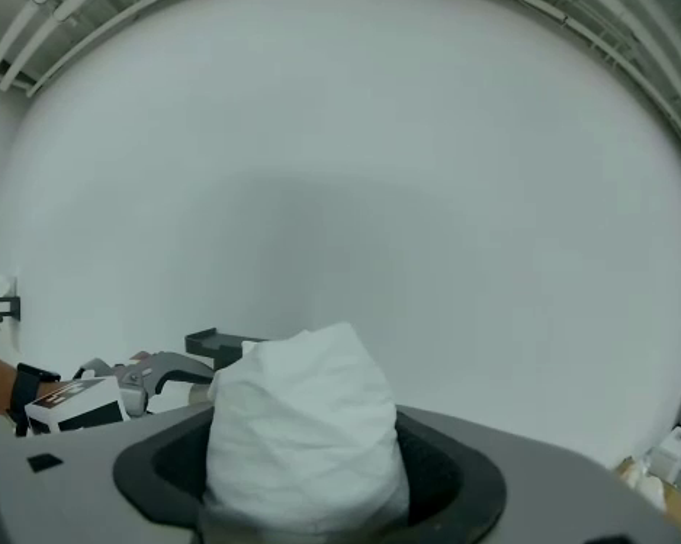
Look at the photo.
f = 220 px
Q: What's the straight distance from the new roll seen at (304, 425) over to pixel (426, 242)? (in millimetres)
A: Approximately 340 millimetres
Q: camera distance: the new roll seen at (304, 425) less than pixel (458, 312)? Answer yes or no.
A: Yes
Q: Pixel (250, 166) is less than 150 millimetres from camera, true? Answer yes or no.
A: No
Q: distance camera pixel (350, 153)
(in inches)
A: Approximately 14.1 inches
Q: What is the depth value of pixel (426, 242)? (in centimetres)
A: Approximately 35.5 centimetres
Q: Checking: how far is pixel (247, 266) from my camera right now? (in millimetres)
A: Approximately 335 millimetres
